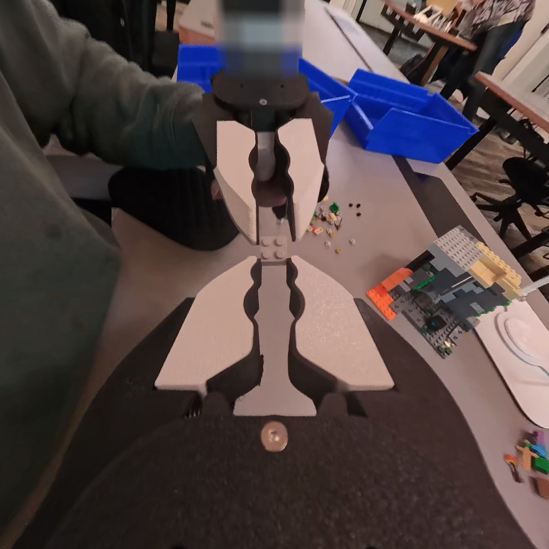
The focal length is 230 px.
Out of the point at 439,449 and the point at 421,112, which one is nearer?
the point at 439,449

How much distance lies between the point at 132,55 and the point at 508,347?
1487mm

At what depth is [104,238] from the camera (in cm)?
25.3

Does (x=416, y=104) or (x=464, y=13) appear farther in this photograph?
(x=464, y=13)

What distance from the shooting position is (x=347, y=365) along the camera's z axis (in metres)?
0.068

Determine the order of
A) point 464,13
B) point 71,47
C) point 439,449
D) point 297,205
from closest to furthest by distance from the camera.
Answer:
point 439,449, point 297,205, point 71,47, point 464,13

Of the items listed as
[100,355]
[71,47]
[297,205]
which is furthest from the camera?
[71,47]

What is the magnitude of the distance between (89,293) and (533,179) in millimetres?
2524

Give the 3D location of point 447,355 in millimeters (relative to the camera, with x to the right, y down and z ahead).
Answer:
(236, 110, 314)

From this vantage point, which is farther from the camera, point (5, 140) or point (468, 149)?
point (468, 149)

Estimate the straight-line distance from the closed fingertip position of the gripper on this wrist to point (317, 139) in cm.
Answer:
9.0

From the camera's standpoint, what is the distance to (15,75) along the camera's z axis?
0.206m

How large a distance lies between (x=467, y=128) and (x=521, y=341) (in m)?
0.522

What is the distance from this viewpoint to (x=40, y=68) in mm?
217

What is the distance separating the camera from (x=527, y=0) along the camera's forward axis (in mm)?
2183

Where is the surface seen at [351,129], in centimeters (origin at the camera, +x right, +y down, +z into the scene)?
(21.4, -40.1, 63.6)

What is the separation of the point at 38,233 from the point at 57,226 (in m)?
0.016

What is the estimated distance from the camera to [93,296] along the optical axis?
0.706 ft

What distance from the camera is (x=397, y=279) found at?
0.336 meters

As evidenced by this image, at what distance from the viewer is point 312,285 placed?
10.2 cm

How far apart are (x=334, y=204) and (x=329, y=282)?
34.4cm

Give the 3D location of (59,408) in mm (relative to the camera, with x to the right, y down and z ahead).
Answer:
(-164, 102, 175)

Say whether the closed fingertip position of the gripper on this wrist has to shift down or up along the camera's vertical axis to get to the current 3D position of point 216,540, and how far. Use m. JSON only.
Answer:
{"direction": "down", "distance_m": 0.051}

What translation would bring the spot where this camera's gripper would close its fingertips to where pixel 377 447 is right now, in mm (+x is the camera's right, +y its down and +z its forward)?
(21, 44, -96)

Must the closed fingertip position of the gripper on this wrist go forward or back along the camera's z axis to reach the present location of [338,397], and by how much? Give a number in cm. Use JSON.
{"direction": "back", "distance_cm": 8.4}

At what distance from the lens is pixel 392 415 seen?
0.186 feet

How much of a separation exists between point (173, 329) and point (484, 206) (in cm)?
264.4
